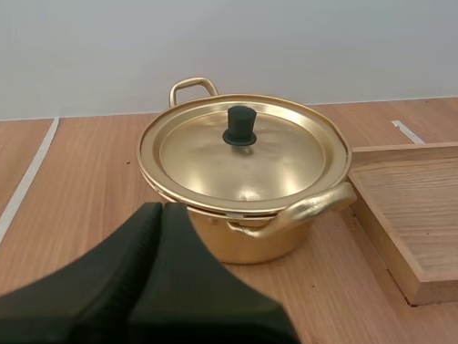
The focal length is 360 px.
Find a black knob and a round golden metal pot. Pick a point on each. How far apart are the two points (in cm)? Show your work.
Black knob: at (240, 125), depth ≈ 27.4 cm
Round golden metal pot: at (255, 245), depth ≈ 25.1 cm
Gap across the image ≈ 8.6 cm
Depth gap = 27.4 - 25.1 = 2.3 cm
Distance = √(gap across the image² + depth gap²) = √(8.6² + 2.3²) = 8.9 cm
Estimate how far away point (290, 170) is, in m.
0.258
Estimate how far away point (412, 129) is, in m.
0.445
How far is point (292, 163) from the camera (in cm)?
26.5
